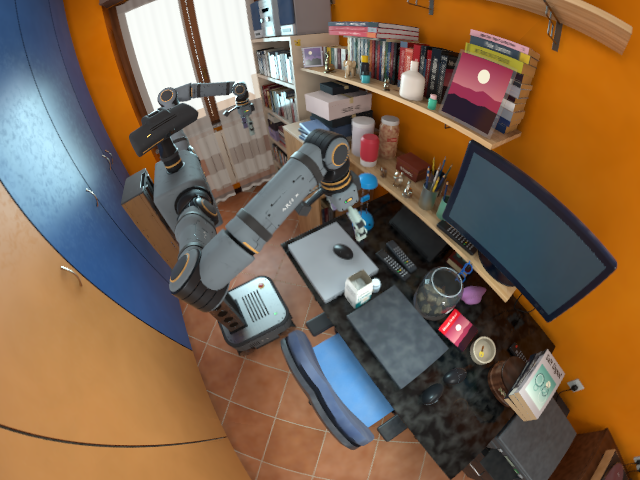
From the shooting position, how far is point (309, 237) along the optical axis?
3.709 feet

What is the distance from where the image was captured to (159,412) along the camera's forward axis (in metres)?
0.697

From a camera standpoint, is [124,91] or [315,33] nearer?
[315,33]

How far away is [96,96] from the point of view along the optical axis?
101.7 cm

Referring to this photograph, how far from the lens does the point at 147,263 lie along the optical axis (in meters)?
1.422

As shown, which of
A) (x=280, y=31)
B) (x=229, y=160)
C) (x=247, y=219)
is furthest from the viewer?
(x=229, y=160)

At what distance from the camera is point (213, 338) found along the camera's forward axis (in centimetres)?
158.7

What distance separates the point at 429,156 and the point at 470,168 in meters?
0.523

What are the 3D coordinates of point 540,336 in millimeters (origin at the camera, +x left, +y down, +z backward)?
(-1030, 451, -726)

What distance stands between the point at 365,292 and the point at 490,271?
0.477 metres

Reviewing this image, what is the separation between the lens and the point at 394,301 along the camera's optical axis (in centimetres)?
90.8

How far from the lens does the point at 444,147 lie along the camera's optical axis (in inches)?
37.83

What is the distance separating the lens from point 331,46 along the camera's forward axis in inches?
41.20

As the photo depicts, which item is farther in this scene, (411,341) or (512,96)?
(411,341)

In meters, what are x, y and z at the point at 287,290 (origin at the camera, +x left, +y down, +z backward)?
(0.252, 0.391, -1.831)

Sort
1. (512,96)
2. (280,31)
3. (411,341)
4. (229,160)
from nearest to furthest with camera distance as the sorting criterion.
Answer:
(512,96) < (411,341) < (280,31) < (229,160)

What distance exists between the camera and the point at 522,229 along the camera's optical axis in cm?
51.4

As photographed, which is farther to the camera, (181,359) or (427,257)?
(181,359)

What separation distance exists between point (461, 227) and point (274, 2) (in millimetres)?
1617

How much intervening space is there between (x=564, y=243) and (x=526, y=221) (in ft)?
0.432

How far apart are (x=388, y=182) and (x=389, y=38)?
2.082ft

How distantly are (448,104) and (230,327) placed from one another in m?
1.516

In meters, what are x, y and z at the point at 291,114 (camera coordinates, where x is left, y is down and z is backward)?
(0.197, -0.869, -1.509)
